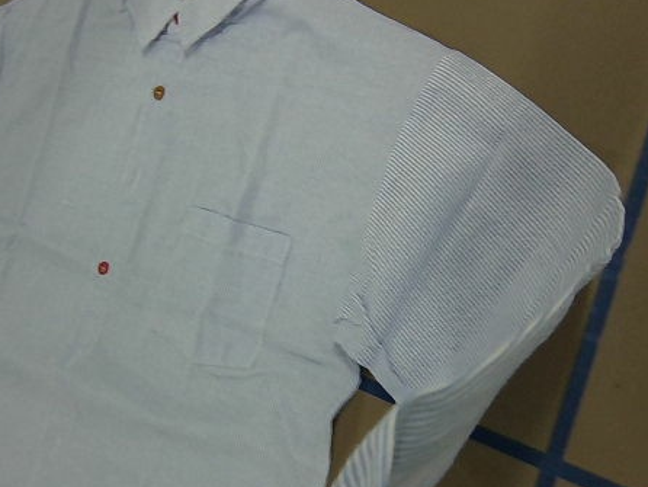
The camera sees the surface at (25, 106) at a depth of 703 mm.
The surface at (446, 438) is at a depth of 226 mm.
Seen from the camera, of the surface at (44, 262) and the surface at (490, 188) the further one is the surface at (44, 262).
